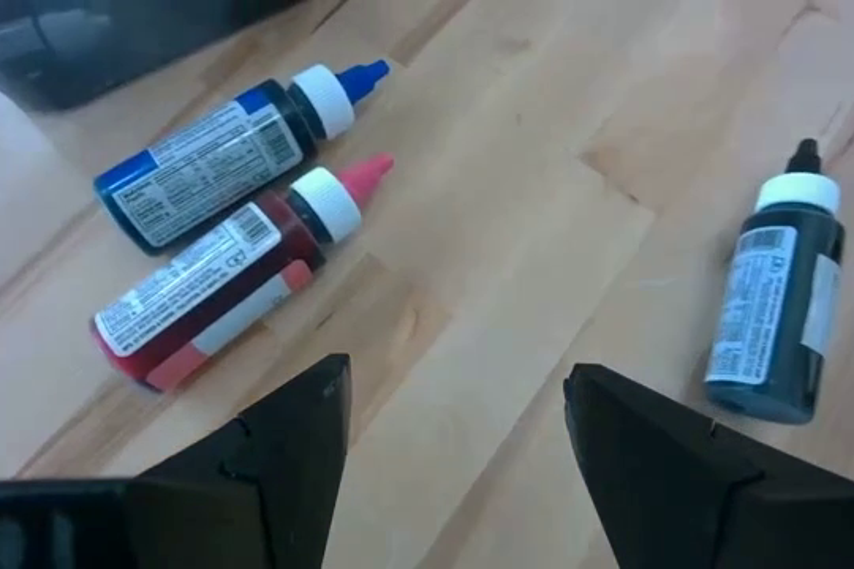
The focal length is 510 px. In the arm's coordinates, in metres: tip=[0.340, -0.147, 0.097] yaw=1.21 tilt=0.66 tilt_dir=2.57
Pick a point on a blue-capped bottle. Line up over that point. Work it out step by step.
Blue-capped bottle: pixel (187, 176)
Going straight down, the gripper lands at: (405, 406)
Gap right in the image ≈ -0.081 m
Gap up in the image ≈ 0.076 m
Image right, in the arm's axes = (cos(yaw), sin(yaw)) = (cos(1.21), sin(1.21)) = (0.353, 0.936)
Image up, in the arm's axes = (-sin(yaw), cos(yaw)) = (-0.936, 0.353)
Move = gap right × image right + gap up × image up = -0.081 × (0.353, 0.936) + 0.076 × (-0.936, 0.353) = (-0.100, -0.049) m
New position = tip + move = (0.340, -0.147) + (-0.100, -0.049) = (0.240, -0.196) m
Distance to move = √((-0.100)² + (-0.049)²) = 0.111 m
Lined up to begin with (within 0.02 m)? 0.111 ≥ 0.02, so no
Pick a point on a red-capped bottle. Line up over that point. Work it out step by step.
Red-capped bottle: pixel (184, 313)
Going straight down, the gripper lands at: (405, 406)
Gap right in the image ≈ -0.076 m
Gap up in the image ≈ 0.027 m
Image right, in the arm's axes = (cos(yaw), sin(yaw)) = (cos(1.21), sin(1.21)) = (0.353, 0.936)
Image up, in the arm's axes = (-sin(yaw), cos(yaw)) = (-0.936, 0.353)
Move = gap right × image right + gap up × image up = -0.076 × (0.353, 0.936) + 0.027 × (-0.936, 0.353) = (-0.052, -0.062) m
New position = tip + move = (0.340, -0.147) + (-0.052, -0.062) = (0.288, -0.209) m
Distance to move = √((-0.052)² + (-0.062)²) = 0.081 m
Lined up to begin with (within 0.02 m)? 0.081 ≥ 0.02, so no
